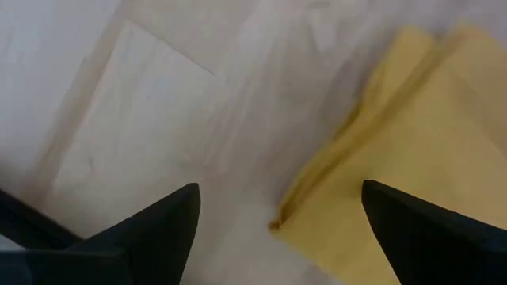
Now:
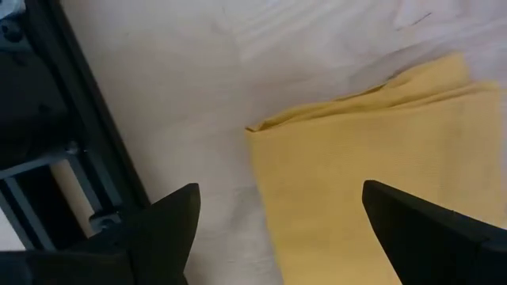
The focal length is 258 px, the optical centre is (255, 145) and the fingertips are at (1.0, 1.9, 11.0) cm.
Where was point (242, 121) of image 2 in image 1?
[262, 221]
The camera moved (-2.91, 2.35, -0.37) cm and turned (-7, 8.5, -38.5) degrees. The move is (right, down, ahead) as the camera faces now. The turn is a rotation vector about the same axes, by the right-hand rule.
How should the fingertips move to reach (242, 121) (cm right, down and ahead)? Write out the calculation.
Same point in image 1: (262, 221)
Lens distortion: small
Without the rotation = (262, 221) rotated by (7, -8.5, 38.5) degrees = (188, 167)
Parallax in x = 188 - 242 = -54 px
Pixels from centre = 188 - 255 = -67 px
Depth = (focal length × move right - pixels from centre × move ahead) / parallax = (258 × (-2.91) - (-67) × (-0.37)) / (-54) = (-750.78 - 24.79) / (-54) = -775.57 / (-54) = 14.4 cm
Right of the camera = (x - centre x) × depth / focal length = (242 - 255) × 14.4 / 258 = -0.7 cm
Down from the camera = (y - centre y) × depth / focal length = (121 - 145) × 14.4 / 258 = -1.3 cm
From the fingertips = (right, down, depth) - fingertips = (-0.7, -1.3, 14.4) - (1.0, 1.9, 11.0) = (-1.7, -3.2, 3.4) cm
Would closing now pinch that exact spot? no
